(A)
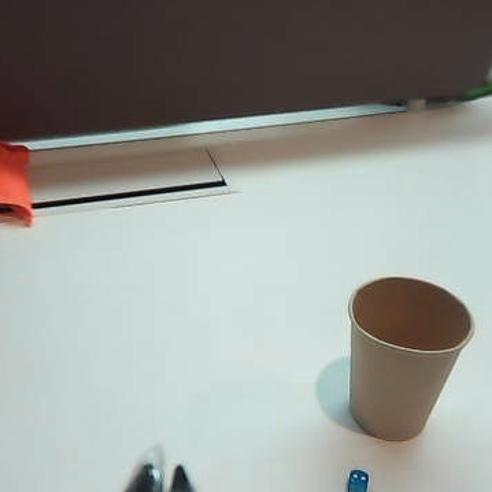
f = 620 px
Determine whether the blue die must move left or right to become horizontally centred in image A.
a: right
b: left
b
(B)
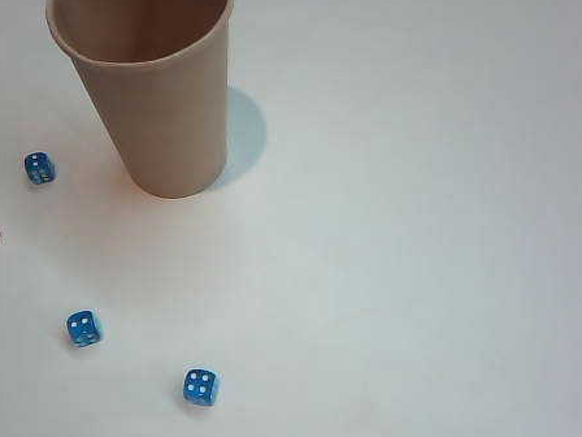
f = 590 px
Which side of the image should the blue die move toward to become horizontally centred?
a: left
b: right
b
